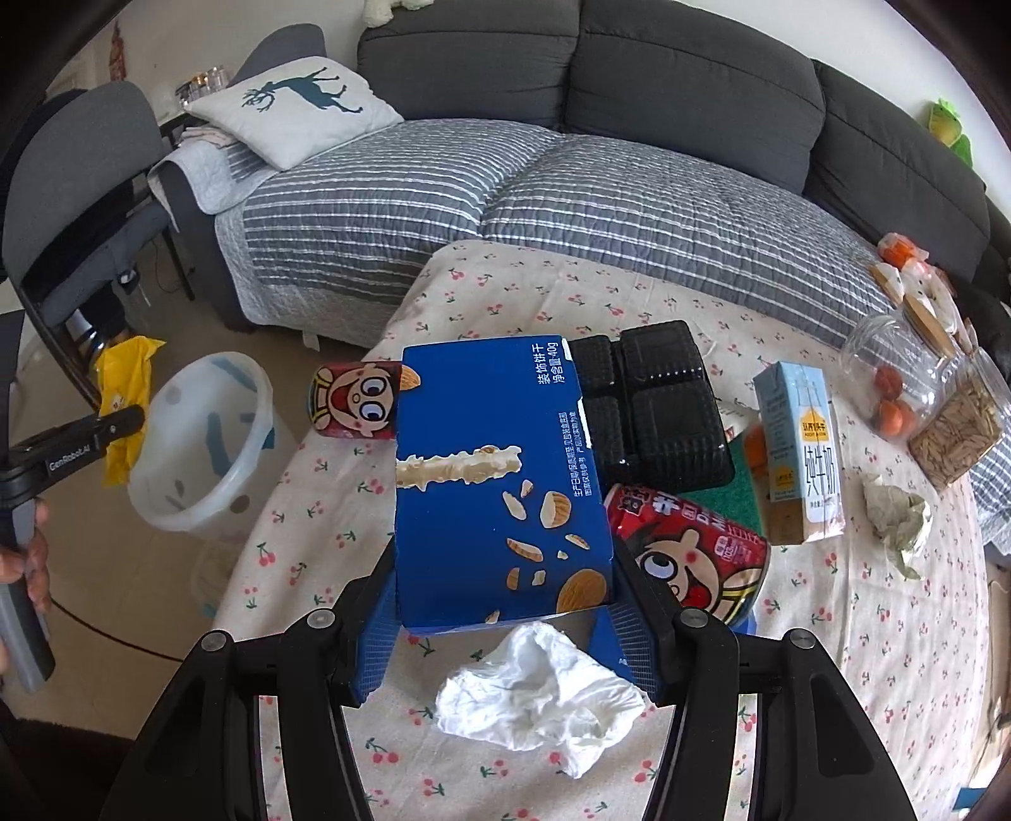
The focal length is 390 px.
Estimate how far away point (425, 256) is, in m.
0.442
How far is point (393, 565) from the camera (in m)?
0.097
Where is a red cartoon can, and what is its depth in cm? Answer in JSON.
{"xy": [354, 401], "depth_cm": 22.0}
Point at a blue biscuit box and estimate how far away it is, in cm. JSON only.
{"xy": [499, 480], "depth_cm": 10.8}
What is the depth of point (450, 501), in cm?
10.5
